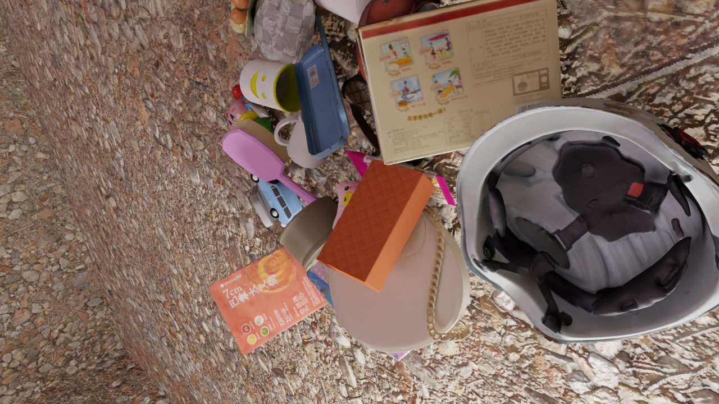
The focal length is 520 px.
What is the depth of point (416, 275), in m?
0.745
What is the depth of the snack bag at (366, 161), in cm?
81.0
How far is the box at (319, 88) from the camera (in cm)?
77.5
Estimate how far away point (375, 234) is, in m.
0.717
